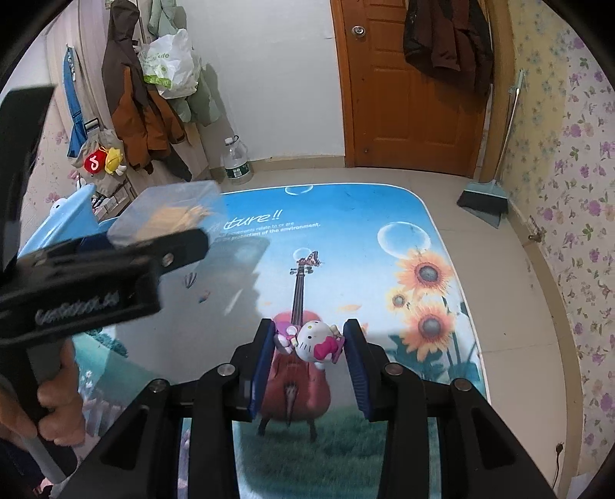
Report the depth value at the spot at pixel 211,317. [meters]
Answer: About 0.165 meters.
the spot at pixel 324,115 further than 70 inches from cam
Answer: nope
